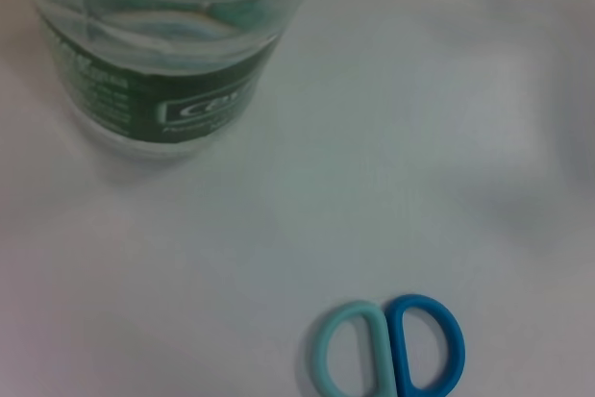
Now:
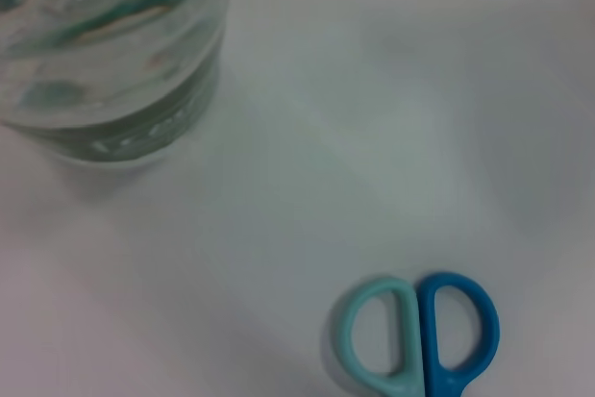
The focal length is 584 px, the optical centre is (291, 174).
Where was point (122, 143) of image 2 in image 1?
[182, 112]
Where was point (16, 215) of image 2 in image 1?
[47, 189]
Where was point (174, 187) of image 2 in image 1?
[194, 183]
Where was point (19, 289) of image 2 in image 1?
[39, 257]
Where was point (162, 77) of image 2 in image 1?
[247, 43]
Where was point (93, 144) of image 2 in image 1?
[160, 108]
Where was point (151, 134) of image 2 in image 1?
[206, 109]
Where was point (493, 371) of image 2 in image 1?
[463, 390]
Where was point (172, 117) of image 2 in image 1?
[228, 96]
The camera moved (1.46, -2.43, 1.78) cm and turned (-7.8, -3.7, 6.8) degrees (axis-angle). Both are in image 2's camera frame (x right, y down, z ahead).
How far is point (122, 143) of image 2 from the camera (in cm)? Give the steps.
Same point in image 1: (182, 112)
Lens distortion: small
Corrected for the turn = (182, 112) rotated by (7.8, 3.7, -6.8) degrees = (207, 43)
Parallax in y = 43 − 143 = -100 px
Pixels from centre = 43 − 174 = -131 px
Depth = (focal length × move down − pixels from centre × move ahead) / parallax = (584 × (-2.43) − (-131) × 1.78) / (-100) = (-1419.12 − (-233.18)) / (-100) = -1185.94 / (-100) = 11.9 cm
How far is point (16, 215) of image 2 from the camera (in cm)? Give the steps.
Same point in image 1: (47, 189)
Lens distortion: small
Corrected for the turn = (47, 189) rotated by (7.8, 3.7, -6.8) degrees = (88, 136)
Parallax in y = 136 − 215 = -79 px
Pixels from centre = 136 − 174 = -38 px
Depth = (focal length × move down − pixels from centre × move ahead) / parallax = (584 × (-2.43) − (-38) × 1.78) / (-79) = (-1419.12 − (-67.64)) / (-79) = -1351.48 / (-79) = 17.1 cm
